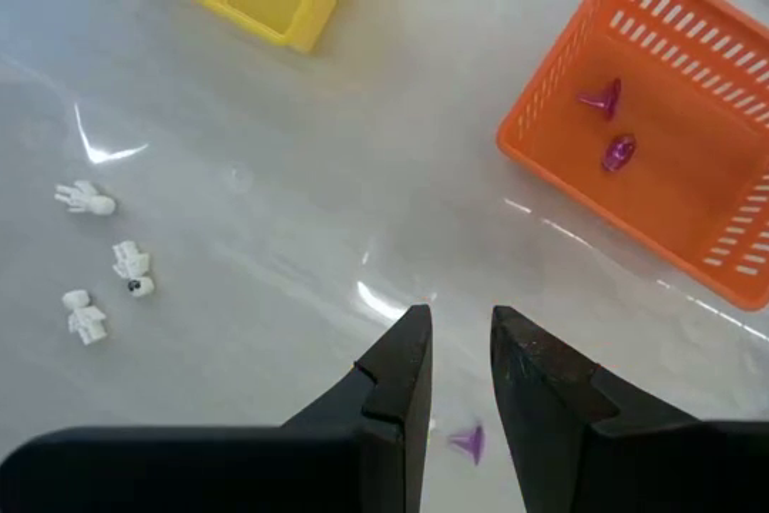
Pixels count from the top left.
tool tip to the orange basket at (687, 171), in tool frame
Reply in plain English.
Move the gripper 143 millimetres right, 7 millimetres up and 175 millimetres forward.

